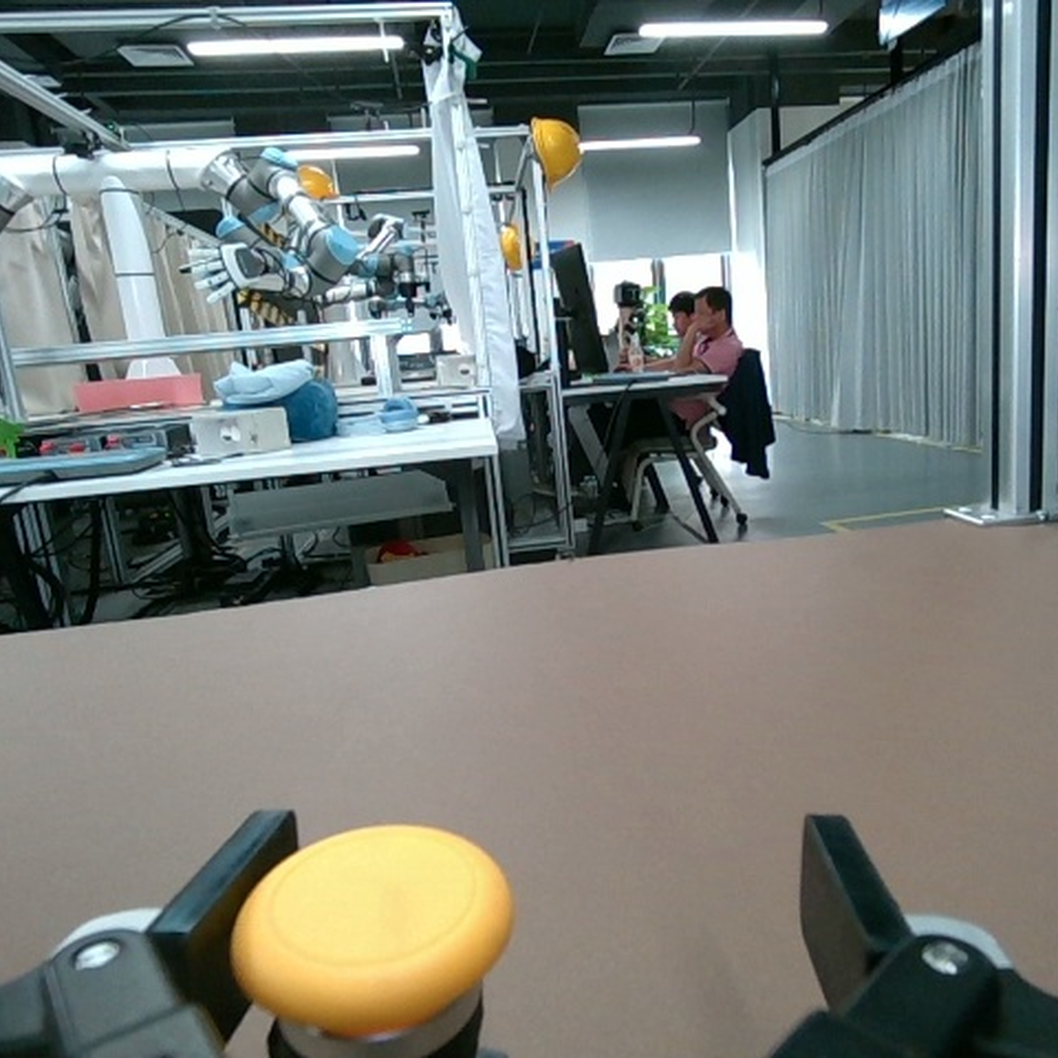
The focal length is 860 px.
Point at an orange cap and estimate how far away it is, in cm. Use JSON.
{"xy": [373, 929], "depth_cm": 11.0}
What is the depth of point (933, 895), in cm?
23.1
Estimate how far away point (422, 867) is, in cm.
12.2
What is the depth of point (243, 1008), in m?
0.12
